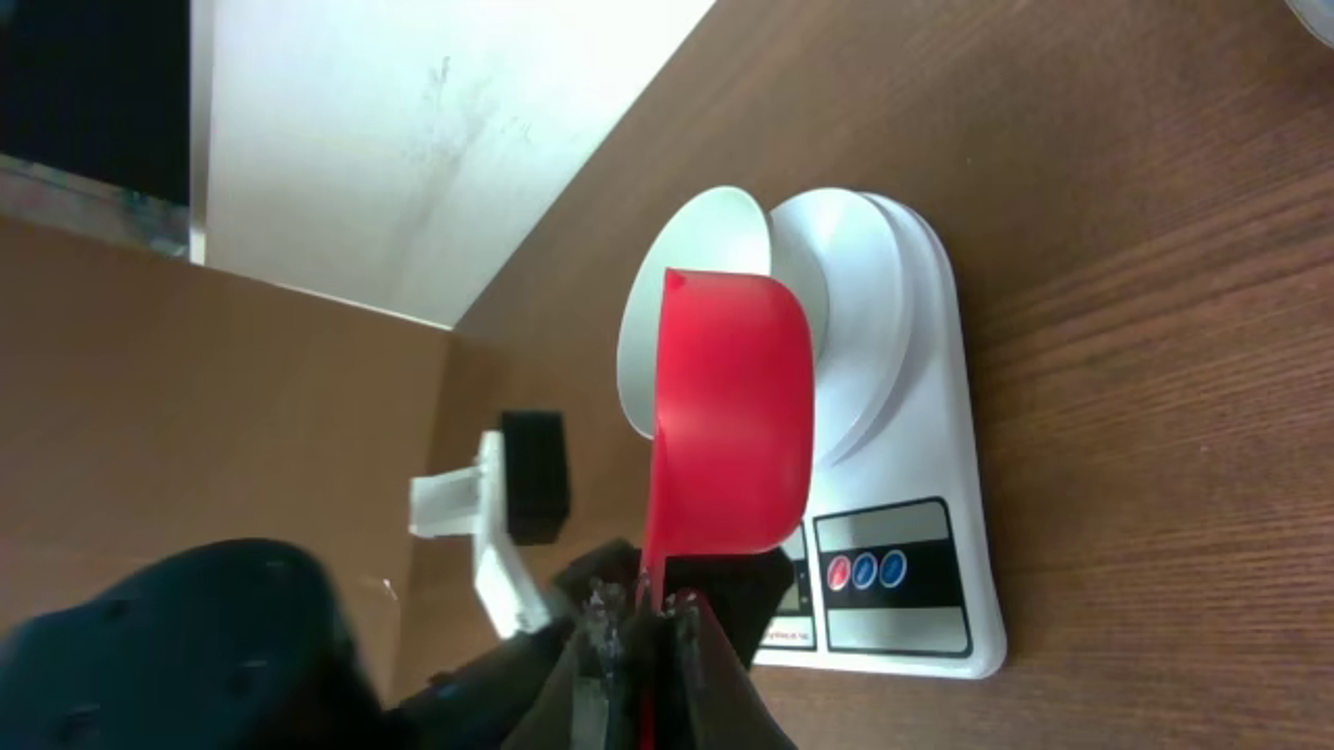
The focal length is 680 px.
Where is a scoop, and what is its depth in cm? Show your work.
Location: (734, 392)
Endpoints: (655, 437), (811, 448)
Size in the image = √((811 - 655)² + (448 - 437)²) = 156 px
Physical size ≈ 2.5 cm
Depth = focal length × physical size / size in the image = 680 × 2.5 / 156 = 10.9 cm
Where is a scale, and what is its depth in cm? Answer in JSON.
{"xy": [886, 611], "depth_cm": 26.0}
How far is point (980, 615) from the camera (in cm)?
23.0
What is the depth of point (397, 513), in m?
0.97
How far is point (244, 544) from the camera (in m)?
0.15
